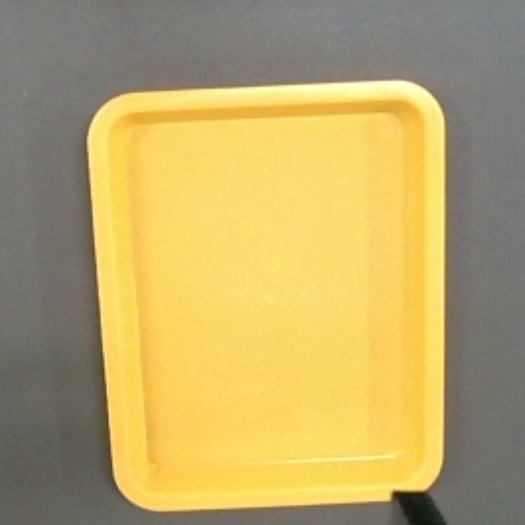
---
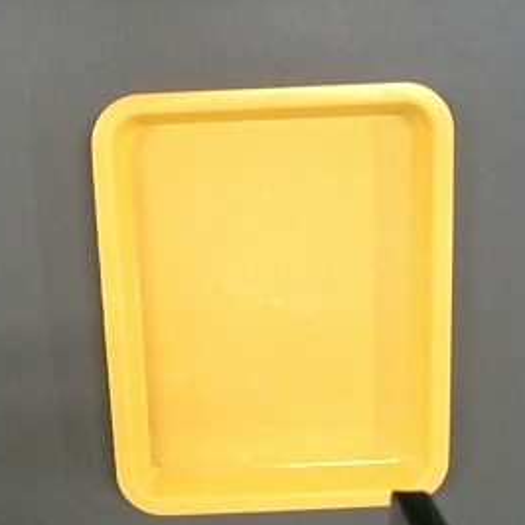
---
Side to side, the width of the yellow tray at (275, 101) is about 26.6cm.
